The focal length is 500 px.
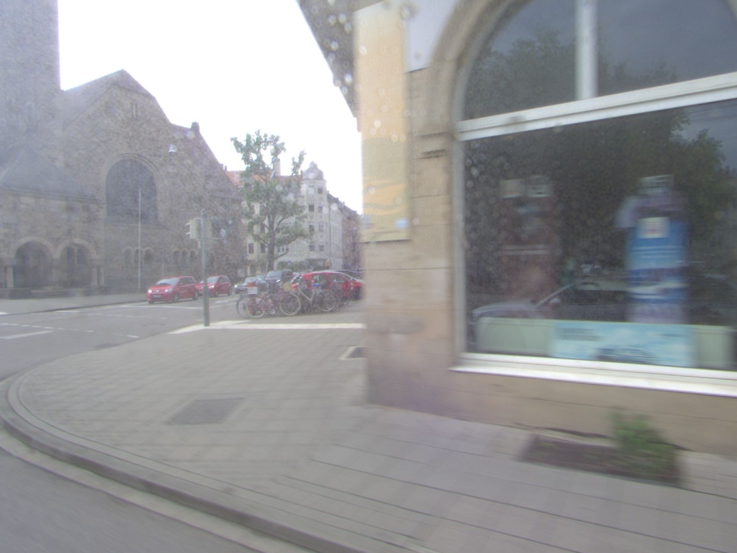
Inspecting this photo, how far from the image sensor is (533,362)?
4.33m

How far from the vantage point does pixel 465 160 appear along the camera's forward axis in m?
4.81

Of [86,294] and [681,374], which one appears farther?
[86,294]

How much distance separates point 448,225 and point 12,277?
36971 millimetres

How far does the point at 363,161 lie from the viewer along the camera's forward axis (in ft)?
16.1

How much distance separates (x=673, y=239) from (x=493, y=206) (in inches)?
250

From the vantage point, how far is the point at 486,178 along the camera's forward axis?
14929mm

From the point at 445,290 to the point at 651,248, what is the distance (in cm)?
169

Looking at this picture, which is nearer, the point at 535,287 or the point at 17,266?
the point at 535,287

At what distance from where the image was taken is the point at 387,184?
4.82 meters

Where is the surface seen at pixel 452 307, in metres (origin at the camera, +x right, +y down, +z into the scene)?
(0.77, 0.27, 4.54)

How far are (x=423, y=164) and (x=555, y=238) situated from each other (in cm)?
141

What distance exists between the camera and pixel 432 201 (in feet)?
15.0

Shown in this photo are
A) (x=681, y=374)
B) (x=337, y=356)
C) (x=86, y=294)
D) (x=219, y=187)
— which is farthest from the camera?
(x=219, y=187)

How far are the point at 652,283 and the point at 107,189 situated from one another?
49877mm

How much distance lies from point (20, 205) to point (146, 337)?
27.3 meters

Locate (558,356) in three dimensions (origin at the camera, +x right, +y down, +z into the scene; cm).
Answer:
(168, 68, 435)

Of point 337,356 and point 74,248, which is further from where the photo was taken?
point 74,248

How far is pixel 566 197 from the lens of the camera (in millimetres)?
14641

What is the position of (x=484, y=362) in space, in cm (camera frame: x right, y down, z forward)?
(106, 75, 450)

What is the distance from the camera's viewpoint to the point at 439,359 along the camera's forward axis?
454cm

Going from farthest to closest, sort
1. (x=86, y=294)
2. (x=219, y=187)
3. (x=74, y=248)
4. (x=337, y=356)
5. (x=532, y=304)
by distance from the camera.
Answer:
1. (x=219, y=187)
2. (x=74, y=248)
3. (x=86, y=294)
4. (x=337, y=356)
5. (x=532, y=304)

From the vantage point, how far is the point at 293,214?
7994 centimetres
